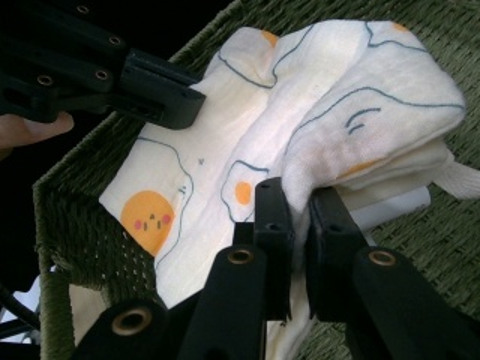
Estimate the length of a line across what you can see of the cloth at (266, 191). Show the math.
Real span ≈ 15.1 cm
Edges: (156, 269), (441, 70)
Apparent span = √((441 - 156)² + (269 - 70)²) = 348 px
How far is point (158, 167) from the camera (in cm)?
18.2
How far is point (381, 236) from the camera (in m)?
0.231
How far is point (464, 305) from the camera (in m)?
0.191
